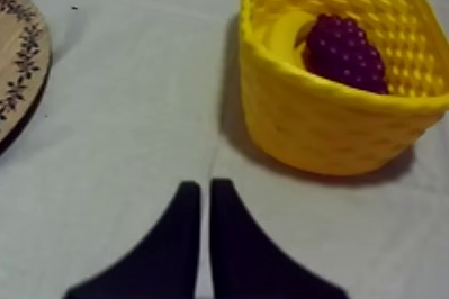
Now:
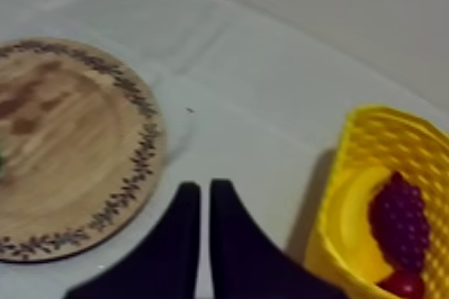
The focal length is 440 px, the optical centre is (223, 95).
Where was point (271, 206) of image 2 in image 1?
[188, 75]
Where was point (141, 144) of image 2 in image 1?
[23, 46]
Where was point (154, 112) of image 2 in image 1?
[33, 15]
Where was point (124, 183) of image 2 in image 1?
[9, 87]
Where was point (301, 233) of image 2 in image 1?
[231, 96]
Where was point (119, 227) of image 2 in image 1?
[9, 133]
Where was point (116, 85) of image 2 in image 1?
out of view
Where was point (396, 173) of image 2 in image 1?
[321, 16]
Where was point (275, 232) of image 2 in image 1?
[200, 100]
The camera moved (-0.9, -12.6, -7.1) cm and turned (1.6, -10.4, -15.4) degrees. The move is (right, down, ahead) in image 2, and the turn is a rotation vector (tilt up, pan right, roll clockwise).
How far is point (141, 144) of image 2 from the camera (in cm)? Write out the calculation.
Match in image 1: (23, 46)
Lens distortion: too large to triangulate
Estimated depth ≈ 47.2 cm
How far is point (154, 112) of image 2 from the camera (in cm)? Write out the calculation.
Match in image 1: (33, 15)
Lens distortion: too large to triangulate
Estimated depth ≈ 50.3 cm
